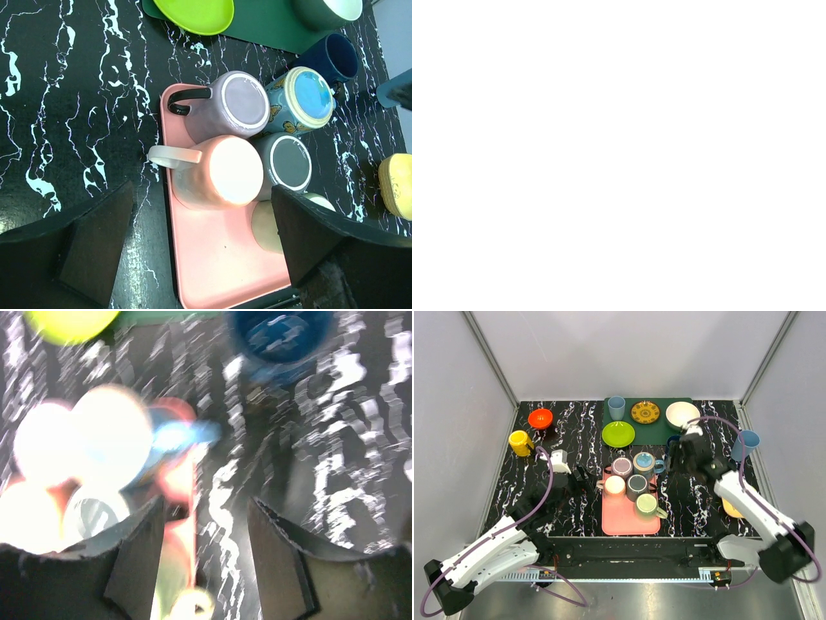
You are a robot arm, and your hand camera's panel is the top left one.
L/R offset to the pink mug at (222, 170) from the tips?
Centering the tool tip on the pink mug at (222, 170) calls for a sideways translation of 0.018 metres to the right.
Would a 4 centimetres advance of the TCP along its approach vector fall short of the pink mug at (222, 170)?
yes
